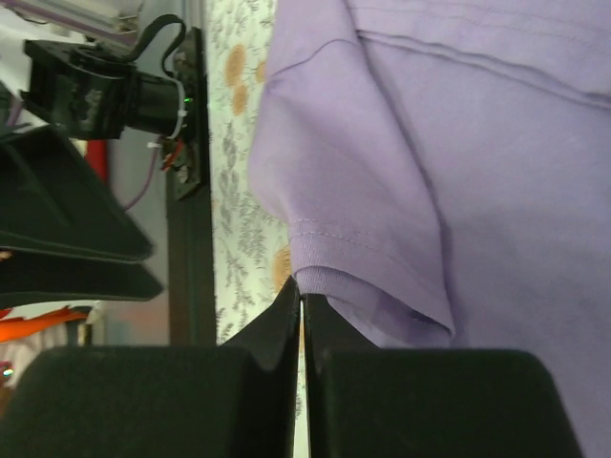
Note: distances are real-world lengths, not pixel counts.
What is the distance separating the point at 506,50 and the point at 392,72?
0.063 meters

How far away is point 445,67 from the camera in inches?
7.13

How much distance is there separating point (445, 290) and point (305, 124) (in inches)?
4.56

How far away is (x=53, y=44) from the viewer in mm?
336

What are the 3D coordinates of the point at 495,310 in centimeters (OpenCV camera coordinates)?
(7.9, 3.2, 15.6)

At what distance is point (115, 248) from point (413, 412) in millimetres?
172

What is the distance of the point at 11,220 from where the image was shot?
0.542 feet

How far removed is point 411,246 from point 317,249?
0.155 ft

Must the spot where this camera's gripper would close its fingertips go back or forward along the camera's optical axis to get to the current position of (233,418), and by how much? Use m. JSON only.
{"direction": "back", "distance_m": 0.117}

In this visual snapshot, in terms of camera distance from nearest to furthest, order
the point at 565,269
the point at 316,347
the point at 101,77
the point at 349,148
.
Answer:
the point at 316,347, the point at 565,269, the point at 349,148, the point at 101,77

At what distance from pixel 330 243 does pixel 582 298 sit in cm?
9.2

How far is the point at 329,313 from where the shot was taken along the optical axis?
101 millimetres

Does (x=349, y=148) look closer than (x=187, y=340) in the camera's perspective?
Yes

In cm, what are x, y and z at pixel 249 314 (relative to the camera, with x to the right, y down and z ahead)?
(-4.6, 6.6, 30.7)

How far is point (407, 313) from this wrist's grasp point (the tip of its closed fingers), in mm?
48

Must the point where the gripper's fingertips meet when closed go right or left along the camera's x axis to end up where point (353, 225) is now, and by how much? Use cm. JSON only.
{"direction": "right", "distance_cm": 2.1}

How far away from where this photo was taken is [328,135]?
0.667 ft

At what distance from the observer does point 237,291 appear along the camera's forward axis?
326 millimetres

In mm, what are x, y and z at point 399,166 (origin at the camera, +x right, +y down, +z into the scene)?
(45, -32, 181)

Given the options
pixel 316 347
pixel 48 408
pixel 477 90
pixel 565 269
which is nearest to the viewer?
pixel 48 408

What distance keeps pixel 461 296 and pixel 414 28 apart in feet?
0.457

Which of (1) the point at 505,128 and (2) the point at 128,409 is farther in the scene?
(1) the point at 505,128

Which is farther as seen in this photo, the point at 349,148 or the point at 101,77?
the point at 101,77

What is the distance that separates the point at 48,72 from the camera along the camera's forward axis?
32.8 centimetres

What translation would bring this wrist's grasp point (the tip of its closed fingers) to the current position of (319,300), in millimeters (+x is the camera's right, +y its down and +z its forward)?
(5, 1, -36)

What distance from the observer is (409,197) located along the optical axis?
17.4 centimetres

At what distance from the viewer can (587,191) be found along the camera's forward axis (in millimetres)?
133
